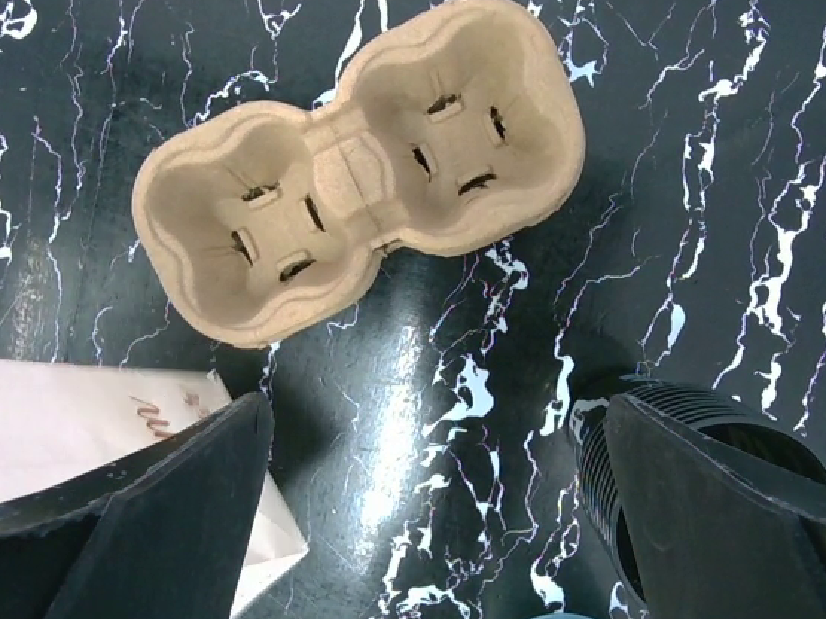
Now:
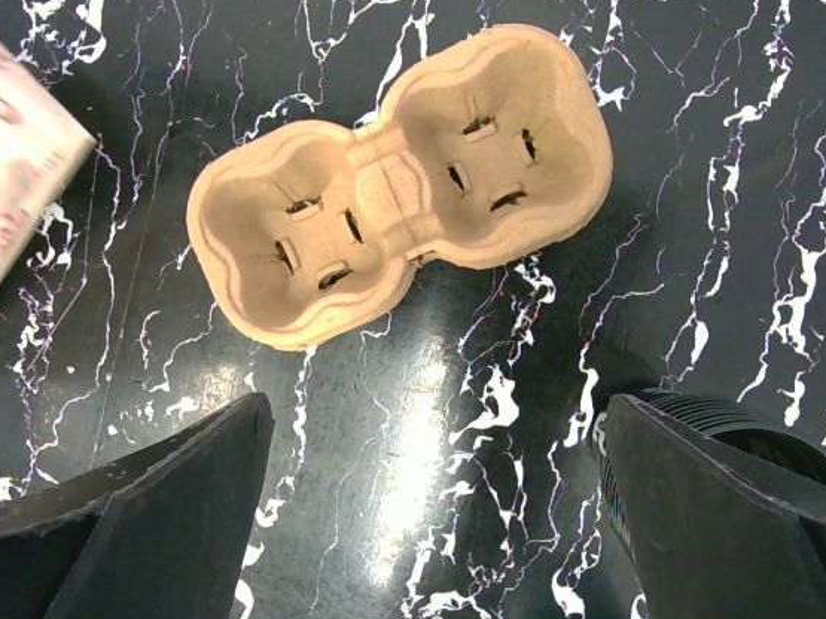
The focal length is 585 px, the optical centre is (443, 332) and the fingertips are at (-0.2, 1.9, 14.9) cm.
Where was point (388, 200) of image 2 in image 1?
[349, 186]
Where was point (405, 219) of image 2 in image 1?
[368, 206]
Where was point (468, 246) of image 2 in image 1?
[435, 233]
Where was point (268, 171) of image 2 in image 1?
[219, 157]
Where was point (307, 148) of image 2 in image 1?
[260, 131]
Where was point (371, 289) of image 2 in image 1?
[334, 281]
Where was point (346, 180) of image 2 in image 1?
[303, 165]
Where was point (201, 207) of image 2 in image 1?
[147, 197]
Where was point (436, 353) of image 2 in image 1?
[406, 343]
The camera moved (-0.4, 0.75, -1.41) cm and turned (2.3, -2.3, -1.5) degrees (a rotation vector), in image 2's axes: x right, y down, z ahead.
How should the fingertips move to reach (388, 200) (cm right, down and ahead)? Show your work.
In image 1: (349, 186)
Lens distortion: small
Corrected for the turn = (349, 186) rotated by (-2.3, 2.3, 1.5) degrees = (377, 209)
Parallax in x = 377 − 388 = -11 px
Pixels from centre = 377 − 443 = -66 px
Depth = (focal length × move right − pixels from centre × move ahead) ÷ parallax = (585 × (-0.4) − (-66) × (-1.41)) ÷ (-11) = (-234 − 93.06) ÷ (-11) = -327.06 ÷ (-11) = 29.7 cm
Right of the camera = (x − centre x) × depth ÷ focal length = (388 − 443) × 29.7 ÷ 585 = -2.8 cm
Down from the camera = (y − centre y) × depth ÷ focal length = (200 − 332) × 29.7 ÷ 585 = -6.7 cm
Offset = (right, down, depth) − fingertips = (-2.8, -6.7, 29.7) − (-0.2, 1.9, 14.9) = (-2.6, -8.6, 14.8) cm
Between the fingers? no
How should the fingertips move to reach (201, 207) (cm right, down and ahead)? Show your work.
In image 1: (147, 197)
Lens distortion: small
Corrected for the turn = (147, 197) rotated by (-2.3, 2.3, 1.5) degrees = (181, 217)
Parallax in x = 181 − 201 = -20 px
Pixels from centre = 181 − 443 = -262 px
Depth = (focal length × move right − pixels from centre × move ahead) ÷ parallax = (585 × (-0.4) − (-262) × (-1.41)) ÷ (-20) = (-234 − 369.42) ÷ (-20) = -603.42 ÷ (-20) = 30.2 cm
Right of the camera = (x − centre x) × depth ÷ focal length = (201 − 443) × 30.2 ÷ 585 = -12.5 cm
Down from the camera = (y − centre y) × depth ÷ focal length = (207 − 332) × 30.2 ÷ 585 = -6.5 cm
Offset = (right, down, depth) − fingertips = (-12.5, -6.5, 30.2) − (-0.2, 1.9, 14.9) = (-12.3, -8.4, 15.3) cm
Between the fingers? no
